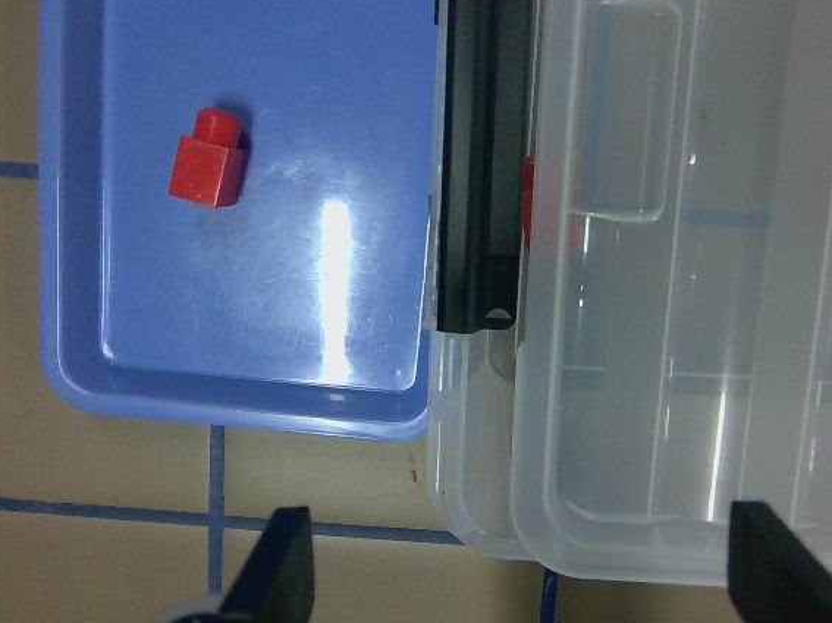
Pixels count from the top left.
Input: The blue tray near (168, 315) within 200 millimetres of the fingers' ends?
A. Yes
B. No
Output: B
